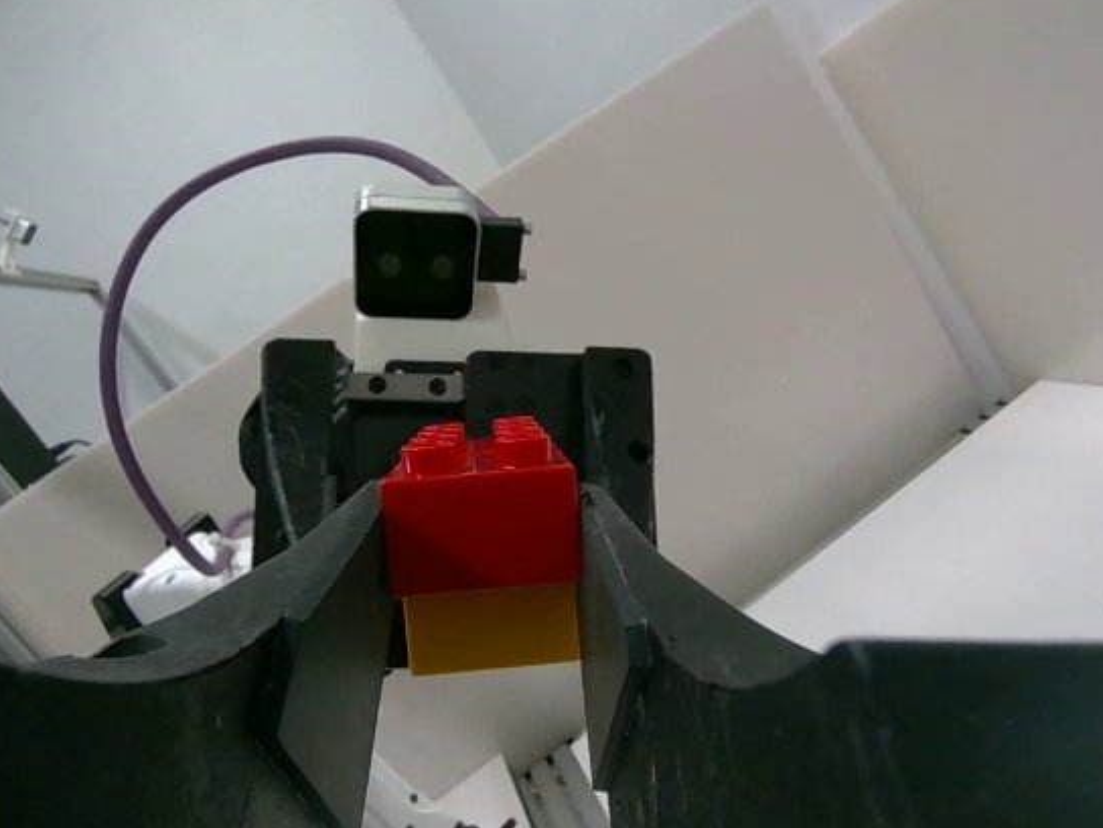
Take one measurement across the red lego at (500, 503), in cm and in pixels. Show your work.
Real span: about 3.1 cm
Opposite edges: (384, 514), (576, 497)
Span in the image = sqrt((576 - 384)^2 + (514 - 497)^2) = 193 px
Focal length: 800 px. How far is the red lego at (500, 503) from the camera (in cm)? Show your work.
Distance = focal length * real span / span in the image = 800 * 3.1 / 193 = 12.8 cm
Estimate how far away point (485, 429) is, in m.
0.256
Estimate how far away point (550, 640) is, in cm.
13.8
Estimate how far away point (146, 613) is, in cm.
50.1
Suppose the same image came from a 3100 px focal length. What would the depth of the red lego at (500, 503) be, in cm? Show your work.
Distance = focal length * real span / span in the image = 3100 * 3.1 / 193 = 49.8 cm
